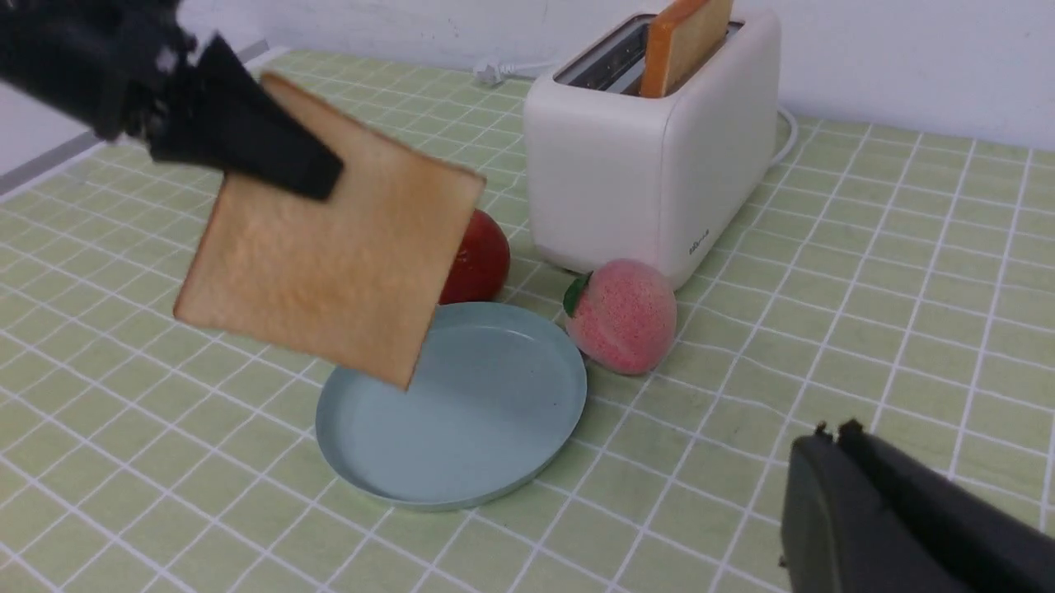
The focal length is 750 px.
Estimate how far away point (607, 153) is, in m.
0.502
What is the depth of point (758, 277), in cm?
59.8
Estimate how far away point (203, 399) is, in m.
0.570
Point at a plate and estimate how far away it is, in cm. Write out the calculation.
Position in the image: (441, 445)
Opposite edges: (343, 478), (571, 342)
Size in pixels = sqrt((571 - 343)^2 + (478 - 342)^2) = 265 px
True size ≈ 18.0 cm
Distance = focal length * true size / size in pixels = 750 * 18.0 / 265 = 50.9 cm
